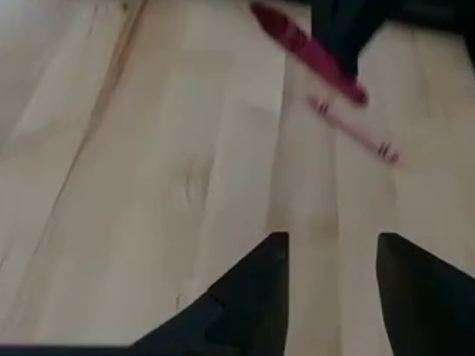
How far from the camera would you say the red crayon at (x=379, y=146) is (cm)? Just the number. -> 37.6
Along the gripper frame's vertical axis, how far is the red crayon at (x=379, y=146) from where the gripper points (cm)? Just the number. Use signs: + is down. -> 5.0
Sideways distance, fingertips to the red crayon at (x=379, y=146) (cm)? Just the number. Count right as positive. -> 5.4
